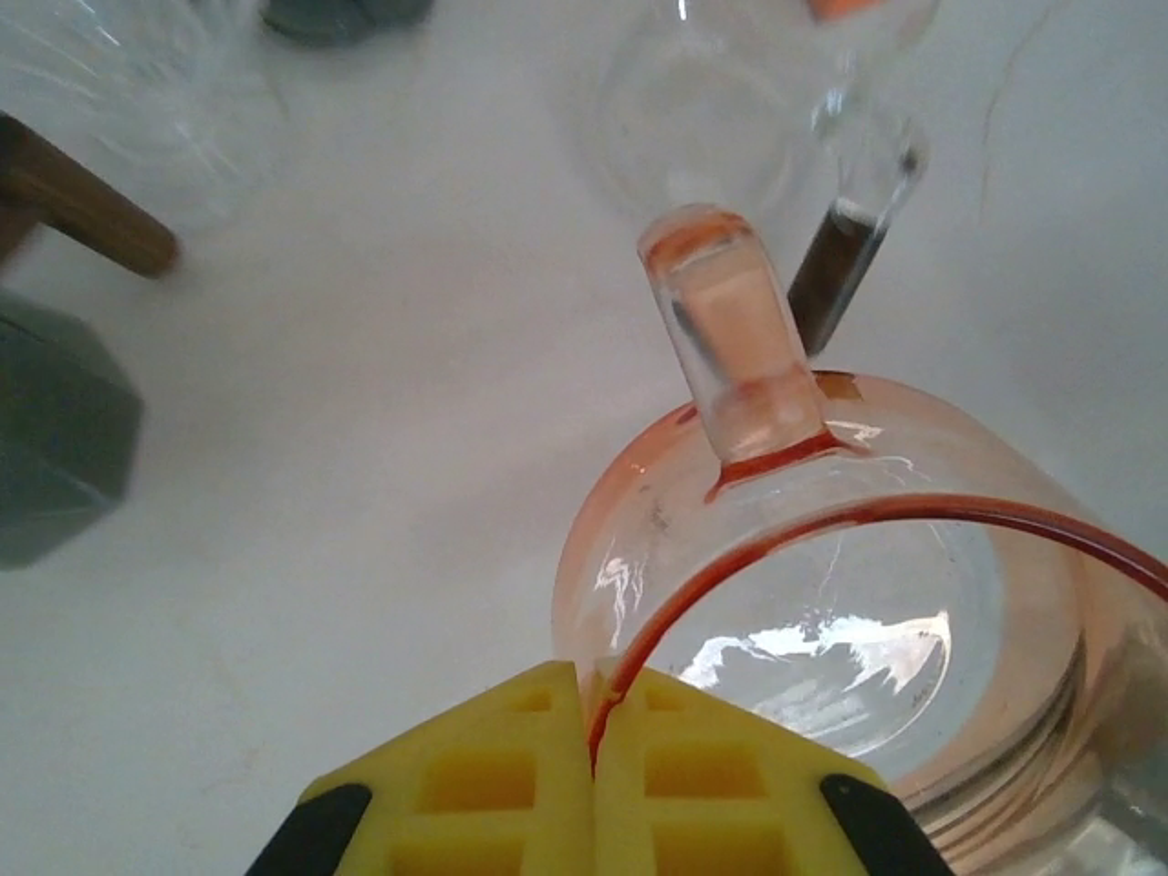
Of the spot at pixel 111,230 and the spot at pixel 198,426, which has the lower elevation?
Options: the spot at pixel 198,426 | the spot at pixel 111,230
the spot at pixel 198,426

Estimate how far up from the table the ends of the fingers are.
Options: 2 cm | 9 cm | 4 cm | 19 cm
19 cm

